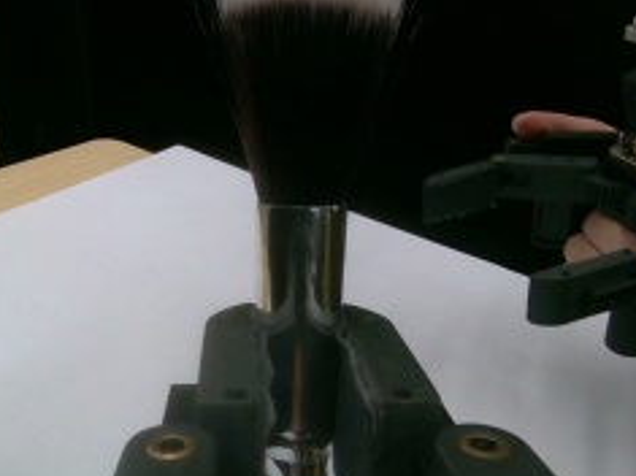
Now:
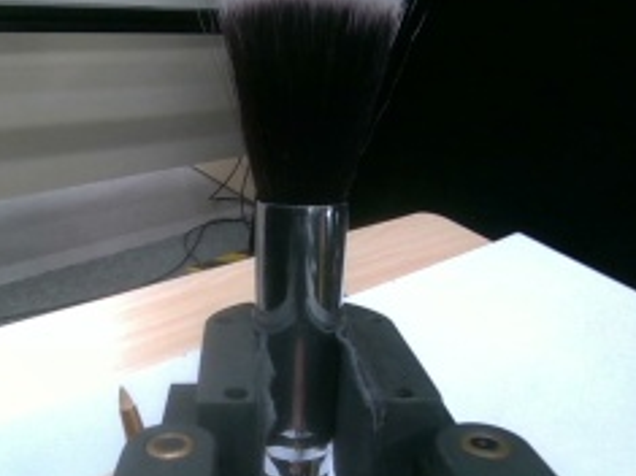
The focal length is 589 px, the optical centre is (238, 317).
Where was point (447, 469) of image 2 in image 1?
on the gripper
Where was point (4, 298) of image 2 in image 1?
out of view
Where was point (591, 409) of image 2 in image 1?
[195, 278]
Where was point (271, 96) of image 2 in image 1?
on the gripper
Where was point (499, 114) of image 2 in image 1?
[208, 45]
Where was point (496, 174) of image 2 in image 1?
[218, 103]
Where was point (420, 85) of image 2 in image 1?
[137, 22]
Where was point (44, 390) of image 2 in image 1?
out of view
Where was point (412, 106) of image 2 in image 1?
[134, 45]
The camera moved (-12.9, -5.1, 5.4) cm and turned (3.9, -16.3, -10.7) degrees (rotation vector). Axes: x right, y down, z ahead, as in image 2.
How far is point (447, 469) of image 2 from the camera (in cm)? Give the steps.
In image 1: it moves with the camera, so can't triangulate
Depth by eye ~ 6.7 cm
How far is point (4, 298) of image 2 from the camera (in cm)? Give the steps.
In image 1: out of view, so can't triangulate
Depth by eye ~ 153.0 cm
